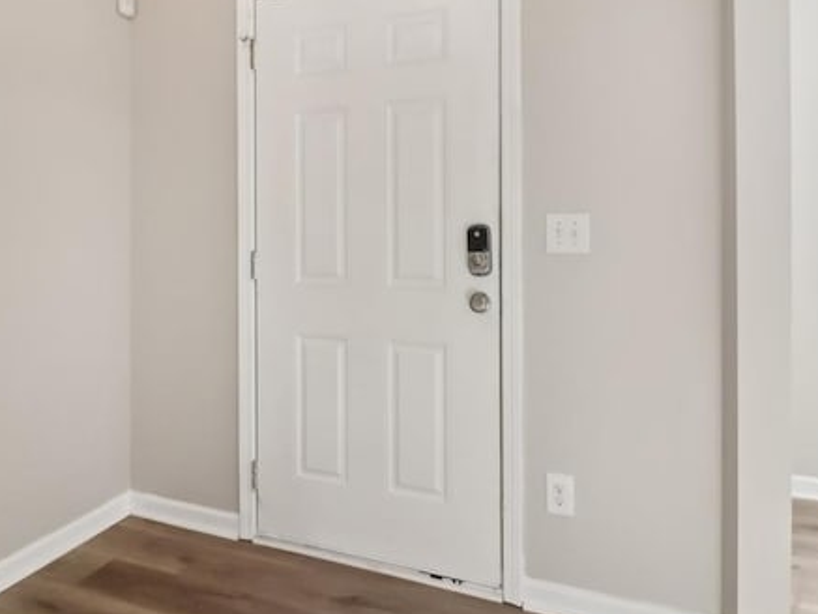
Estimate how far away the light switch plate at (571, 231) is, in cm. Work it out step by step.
Opposite edges: (546, 234), (591, 234)
Actual size: about 14.2 cm
Size in pixels = 591 - 546 = 45 px
Focal length: about 580 px
Distance from the camera = focal length * actual size / size in pixels = 580 * 14.2 / 45 = 183.0 cm
